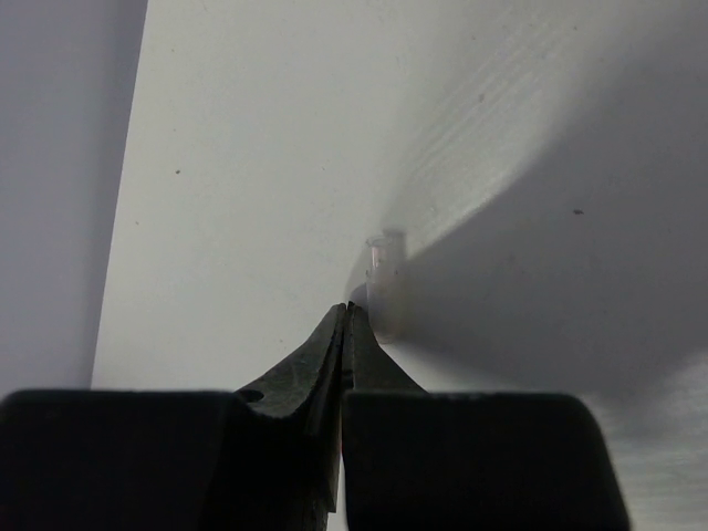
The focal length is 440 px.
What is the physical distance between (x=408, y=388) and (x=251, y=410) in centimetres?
4.5

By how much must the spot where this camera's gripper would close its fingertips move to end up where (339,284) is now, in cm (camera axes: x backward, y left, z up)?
(0.2, 0.3, 1.1)

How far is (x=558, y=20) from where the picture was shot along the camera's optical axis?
7.7 cm

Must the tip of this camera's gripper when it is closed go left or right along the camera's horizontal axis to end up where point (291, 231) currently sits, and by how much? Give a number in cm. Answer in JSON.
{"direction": "left", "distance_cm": 2.0}

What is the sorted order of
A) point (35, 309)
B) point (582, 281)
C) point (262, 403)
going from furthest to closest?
point (35, 309), point (582, 281), point (262, 403)

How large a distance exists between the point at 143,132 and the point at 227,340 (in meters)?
0.108

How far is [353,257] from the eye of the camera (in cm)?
13.7

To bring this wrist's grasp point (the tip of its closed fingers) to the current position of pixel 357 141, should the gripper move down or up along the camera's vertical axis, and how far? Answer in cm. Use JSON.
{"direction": "up", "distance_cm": 5.1}

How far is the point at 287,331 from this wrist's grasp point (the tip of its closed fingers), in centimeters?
4.3

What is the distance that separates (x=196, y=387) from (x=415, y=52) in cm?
26.9

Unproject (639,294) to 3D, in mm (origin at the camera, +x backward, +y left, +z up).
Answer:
(-86, -56, -6)

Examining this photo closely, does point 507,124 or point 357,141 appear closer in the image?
point 507,124

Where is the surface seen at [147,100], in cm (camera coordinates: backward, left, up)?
(-18.0, 9.0, 6.8)

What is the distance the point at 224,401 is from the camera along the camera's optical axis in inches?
1.37

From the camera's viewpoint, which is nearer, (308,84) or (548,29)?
(548,29)

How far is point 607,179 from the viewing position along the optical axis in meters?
0.082

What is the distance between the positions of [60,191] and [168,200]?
8.9cm

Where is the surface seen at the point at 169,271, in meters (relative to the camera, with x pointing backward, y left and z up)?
(-0.240, 0.107, -0.005)

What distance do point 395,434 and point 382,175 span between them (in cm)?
9.2

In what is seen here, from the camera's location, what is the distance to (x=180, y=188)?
7.58 inches

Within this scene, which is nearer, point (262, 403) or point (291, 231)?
point (262, 403)

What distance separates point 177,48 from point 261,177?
5.5 centimetres

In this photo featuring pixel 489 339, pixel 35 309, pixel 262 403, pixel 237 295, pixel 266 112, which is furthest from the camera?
pixel 35 309

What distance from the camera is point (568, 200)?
0.088 meters

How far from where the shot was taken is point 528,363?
111mm

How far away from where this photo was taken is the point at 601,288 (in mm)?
91

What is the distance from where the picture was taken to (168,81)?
0.164m
